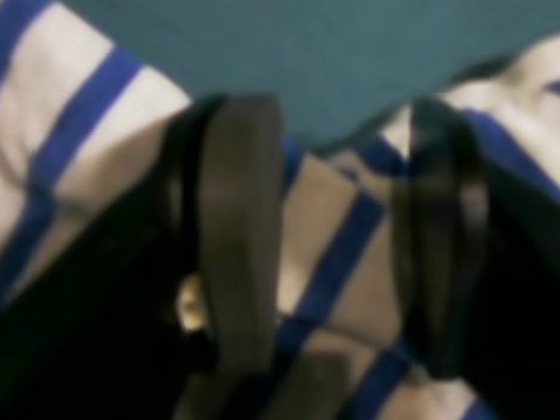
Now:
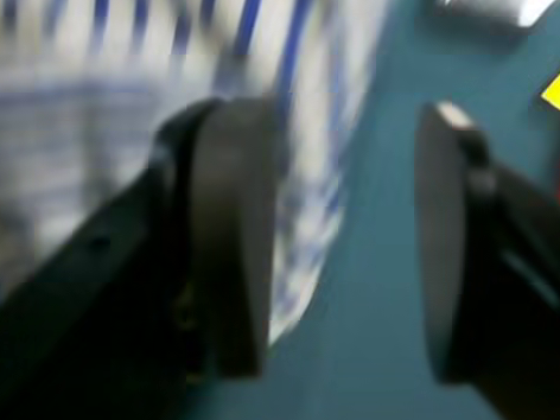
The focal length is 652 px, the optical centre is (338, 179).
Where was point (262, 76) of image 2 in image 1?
out of view
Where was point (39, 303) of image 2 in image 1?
on the gripper
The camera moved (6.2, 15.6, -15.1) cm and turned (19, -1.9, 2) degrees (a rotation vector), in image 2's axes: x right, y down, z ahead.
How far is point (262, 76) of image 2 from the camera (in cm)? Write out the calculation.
Same point in image 1: out of view, so can't triangulate
Depth by eye ~ 27.9 cm
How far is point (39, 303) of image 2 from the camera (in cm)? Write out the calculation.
Same point in image 1: it moves with the camera, so can't triangulate
Depth by eye ~ 7.0 cm
